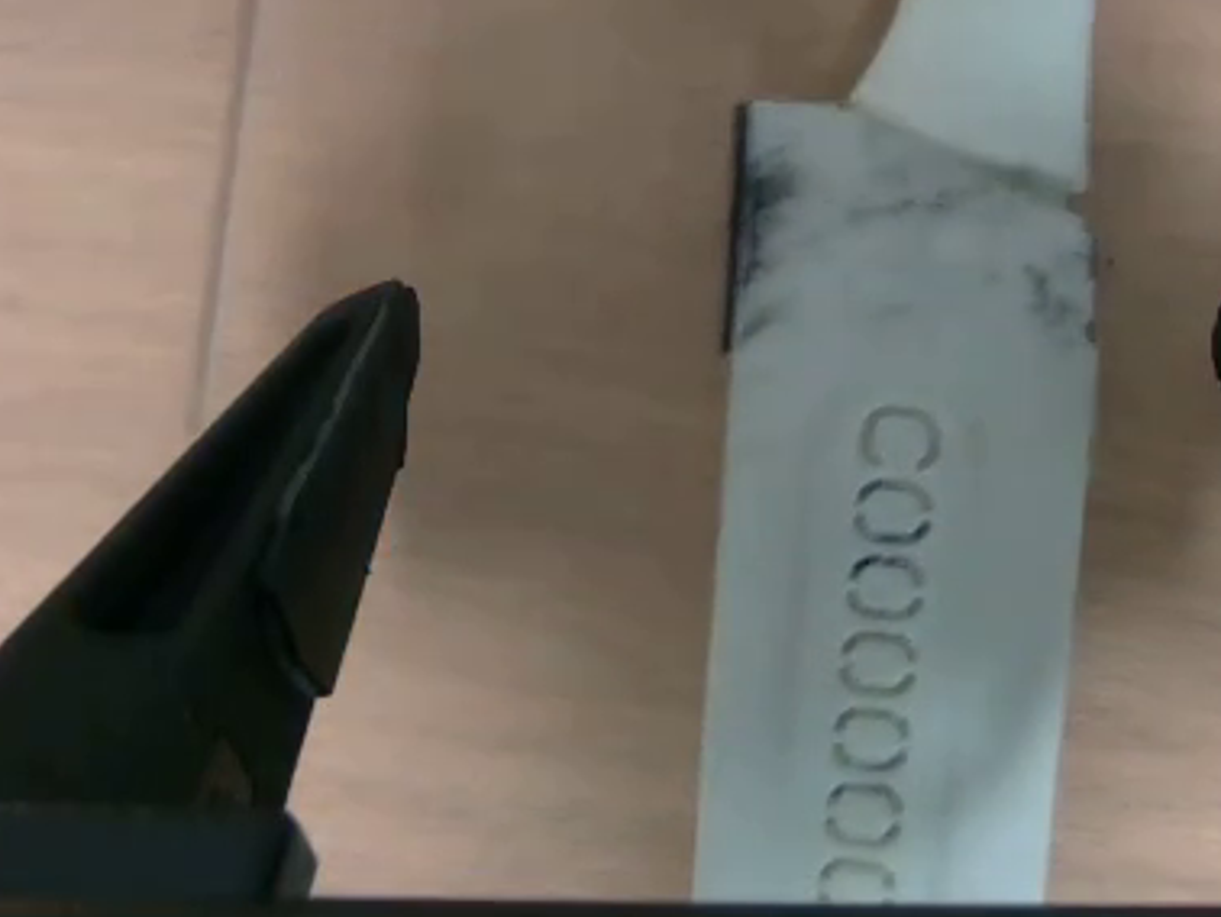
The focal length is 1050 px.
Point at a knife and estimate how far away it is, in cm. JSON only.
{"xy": [915, 292], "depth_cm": 12.6}
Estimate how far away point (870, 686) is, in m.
0.123
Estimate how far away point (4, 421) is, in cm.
14.1
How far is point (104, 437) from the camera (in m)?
0.141
